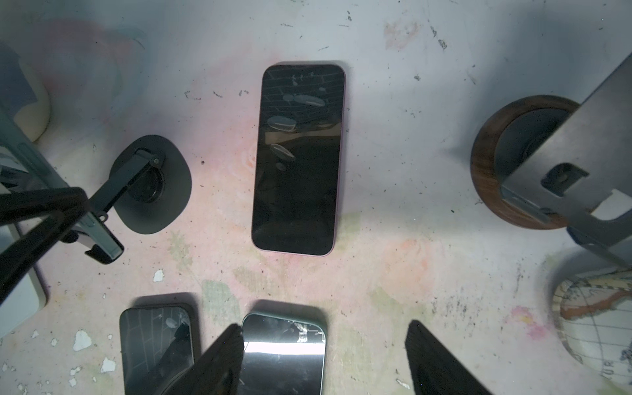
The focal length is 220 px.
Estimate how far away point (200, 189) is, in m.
0.203
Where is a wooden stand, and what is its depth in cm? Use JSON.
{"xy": [492, 163], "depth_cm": 16.5}
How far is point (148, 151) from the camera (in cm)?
20.1
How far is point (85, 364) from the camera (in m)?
0.213
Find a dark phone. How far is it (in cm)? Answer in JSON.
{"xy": [153, 341], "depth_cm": 19.5}
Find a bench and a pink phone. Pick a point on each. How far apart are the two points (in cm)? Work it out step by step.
Bench: at (410, 246), depth ≈ 17.9 cm
Pink phone: at (297, 160), depth ≈ 18.4 cm
Gap in the image plane ≈ 11.2 cm
Depth gap = 18.4 - 17.9 = 0.5 cm
Straight-line distance = √(gap in the image plane² + depth gap²) = √(11.2² + 0.5²) = 11.2 cm
